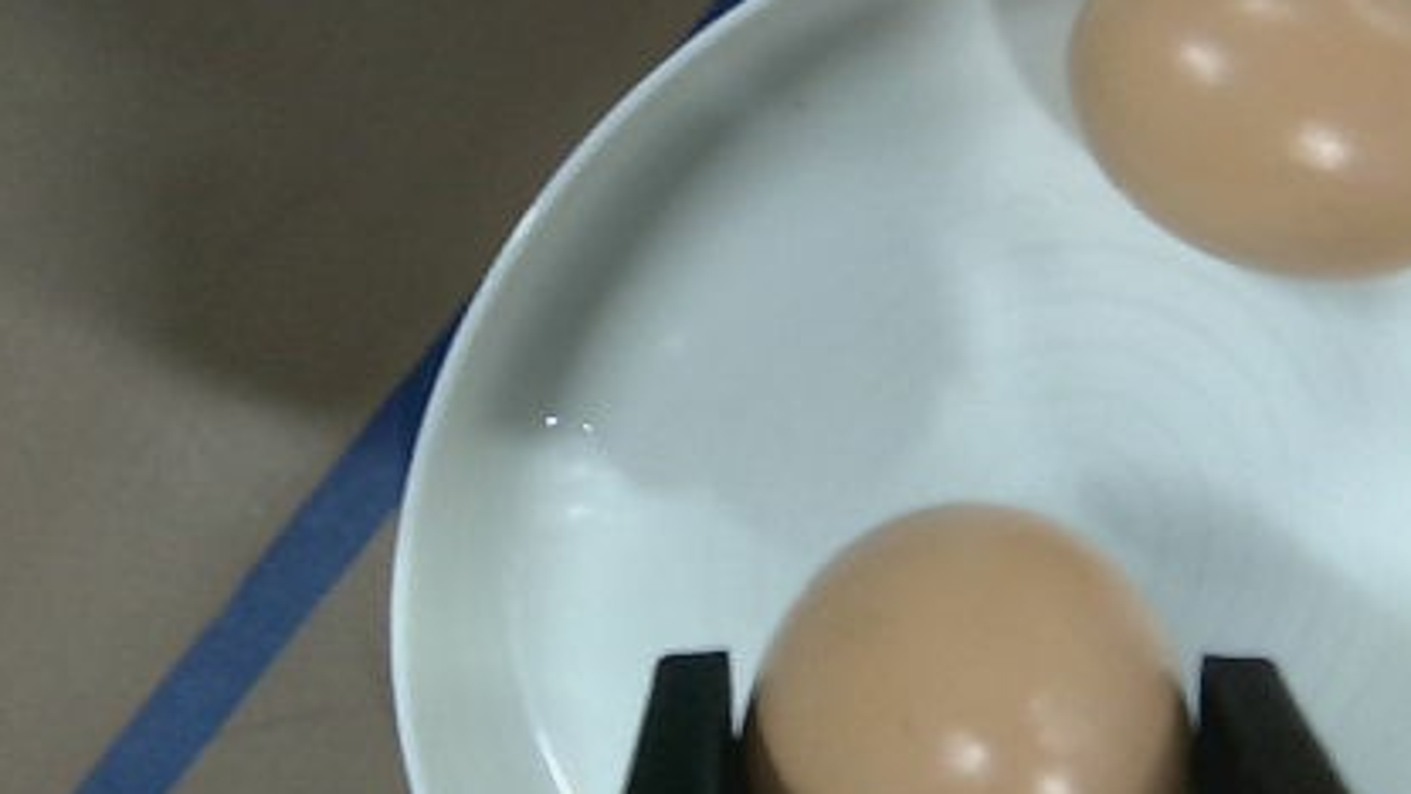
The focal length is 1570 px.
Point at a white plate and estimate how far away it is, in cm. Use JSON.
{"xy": [734, 374], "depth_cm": 20.6}
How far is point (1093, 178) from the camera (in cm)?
21.4
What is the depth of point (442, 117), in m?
0.198
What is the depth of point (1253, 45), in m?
0.185
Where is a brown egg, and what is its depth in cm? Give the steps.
Position in the image: (971, 765)
Endpoints: (747, 775), (1188, 775)
Apparent span = 1188 − 747 = 441 px
True span ≈ 3.8 cm
Distance = focal length × true span ÷ apparent span = 1570 × 3.8 ÷ 441 = 13.5 cm
